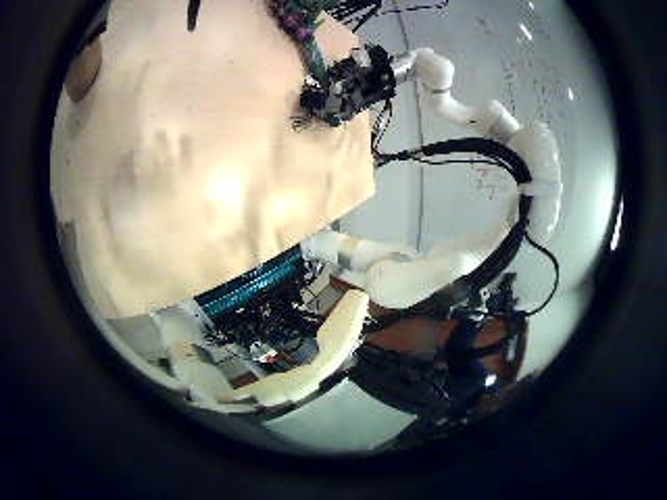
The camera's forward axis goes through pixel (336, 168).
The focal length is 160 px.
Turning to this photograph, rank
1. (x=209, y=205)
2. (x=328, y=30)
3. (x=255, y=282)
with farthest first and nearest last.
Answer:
(x=328, y=30)
(x=255, y=282)
(x=209, y=205)

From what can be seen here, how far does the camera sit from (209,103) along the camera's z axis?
217 mm

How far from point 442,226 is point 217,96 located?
1.331 metres

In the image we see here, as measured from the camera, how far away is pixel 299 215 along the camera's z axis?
1.259 ft

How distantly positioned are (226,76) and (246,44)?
95 millimetres

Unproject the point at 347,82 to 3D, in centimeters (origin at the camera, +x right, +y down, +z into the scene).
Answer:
(2.7, -20.7, 34.8)

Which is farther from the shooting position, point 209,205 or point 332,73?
point 332,73

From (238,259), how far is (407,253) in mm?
358

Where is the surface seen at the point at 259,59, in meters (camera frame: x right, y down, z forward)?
(-0.169, -0.243, 0.283)

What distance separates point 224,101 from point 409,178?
3.738ft

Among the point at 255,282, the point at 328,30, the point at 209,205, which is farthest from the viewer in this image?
the point at 328,30

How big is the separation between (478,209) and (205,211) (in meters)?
1.301

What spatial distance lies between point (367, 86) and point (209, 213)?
44.8cm

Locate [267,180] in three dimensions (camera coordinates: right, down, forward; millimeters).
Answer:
(-143, 24, 317)

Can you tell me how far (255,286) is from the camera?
1.058 feet

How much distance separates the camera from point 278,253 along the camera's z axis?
329 millimetres

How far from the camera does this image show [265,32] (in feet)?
0.922

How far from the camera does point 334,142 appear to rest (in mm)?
498

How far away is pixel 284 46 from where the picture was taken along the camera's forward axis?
1.083 feet

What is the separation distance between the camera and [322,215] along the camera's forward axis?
45.2 centimetres

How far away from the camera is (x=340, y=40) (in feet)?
1.711

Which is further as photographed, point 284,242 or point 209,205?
point 284,242

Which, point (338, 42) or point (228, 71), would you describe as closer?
point (228, 71)
